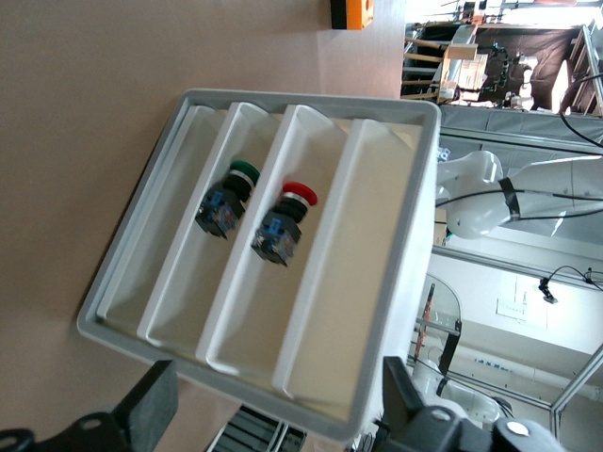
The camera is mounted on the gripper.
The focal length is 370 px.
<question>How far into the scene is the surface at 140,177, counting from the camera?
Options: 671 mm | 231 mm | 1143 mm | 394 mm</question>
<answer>394 mm</answer>
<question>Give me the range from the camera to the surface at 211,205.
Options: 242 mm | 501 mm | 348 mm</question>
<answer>348 mm</answer>
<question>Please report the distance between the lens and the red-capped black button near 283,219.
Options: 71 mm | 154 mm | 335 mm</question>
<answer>335 mm</answer>
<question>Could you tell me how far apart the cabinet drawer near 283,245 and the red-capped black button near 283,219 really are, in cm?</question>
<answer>2.3 cm</answer>
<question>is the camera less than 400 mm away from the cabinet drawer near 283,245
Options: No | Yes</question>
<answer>Yes</answer>
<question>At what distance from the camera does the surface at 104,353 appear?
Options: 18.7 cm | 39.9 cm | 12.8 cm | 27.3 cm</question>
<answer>39.9 cm</answer>
